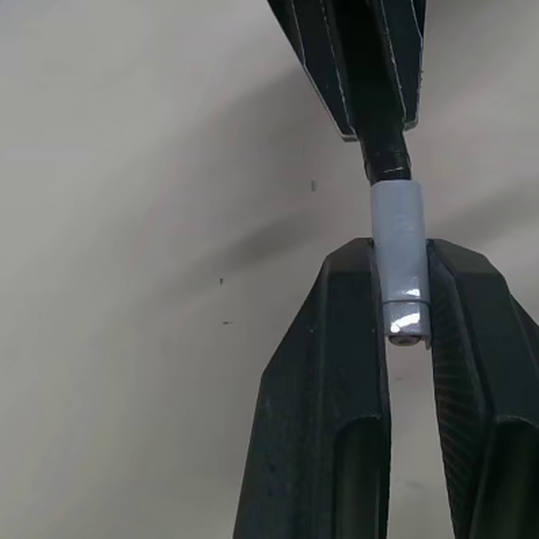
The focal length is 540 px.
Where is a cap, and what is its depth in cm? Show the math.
Position in the image: (398, 254)
Edge pixels: (395, 179), (406, 343)
Apparent span = √((406 - 395)² + (343 - 179)²) = 164 px
True span ≈ 2.9 cm
Distance = focal length · true span / apparent span = 540 · 2.9 / 164 = 9.5 cm
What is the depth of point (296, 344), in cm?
7.1
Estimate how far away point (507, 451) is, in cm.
6.0
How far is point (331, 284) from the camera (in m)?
0.08
